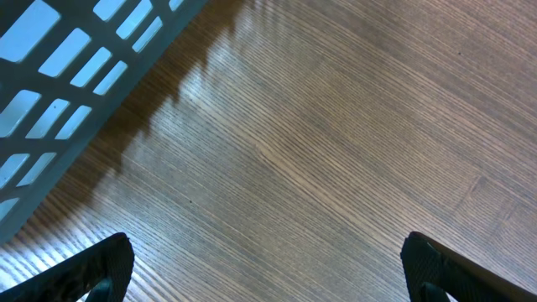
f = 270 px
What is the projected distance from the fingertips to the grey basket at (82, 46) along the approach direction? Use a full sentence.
Moving straight along its axis, the tool tip reaches the level of the grey basket at (82, 46) after 7.9 centimeters.
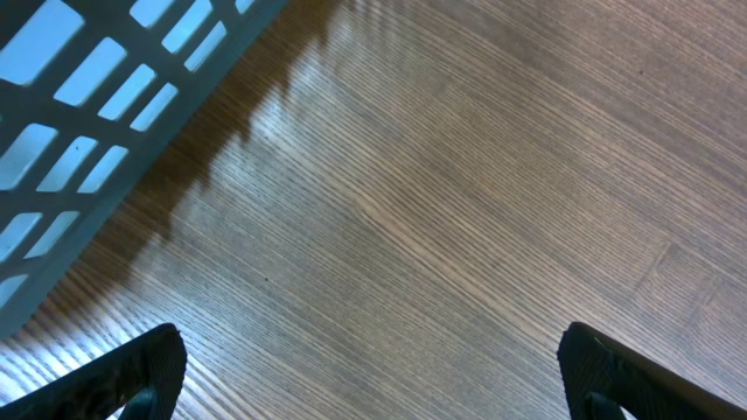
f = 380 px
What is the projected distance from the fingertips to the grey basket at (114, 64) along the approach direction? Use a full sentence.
Moving straight along its axis, the tool tip reaches the level of the grey basket at (114, 64) after 7.4 centimeters.
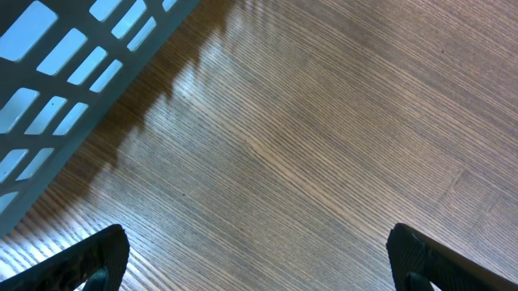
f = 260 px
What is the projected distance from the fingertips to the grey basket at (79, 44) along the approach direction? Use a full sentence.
Moving straight along its axis, the tool tip reaches the level of the grey basket at (79, 44) after 7.8 centimeters.
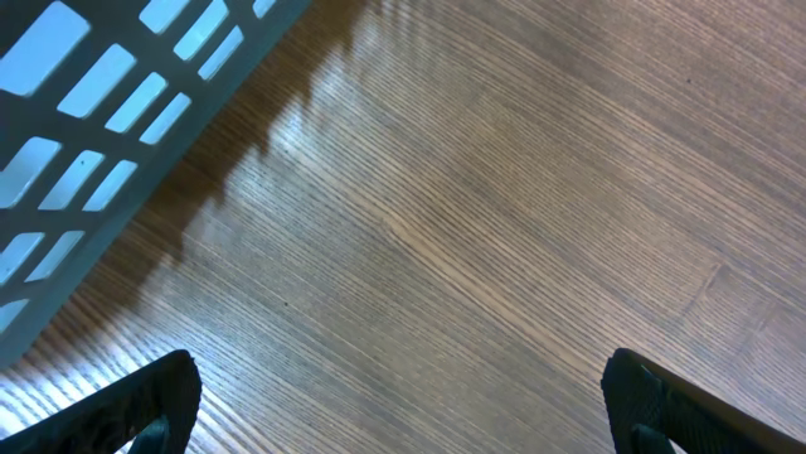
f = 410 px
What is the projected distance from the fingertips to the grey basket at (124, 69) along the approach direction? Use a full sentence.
Moving straight along its axis, the tool tip reaches the level of the grey basket at (124, 69) after 7.5 centimeters.
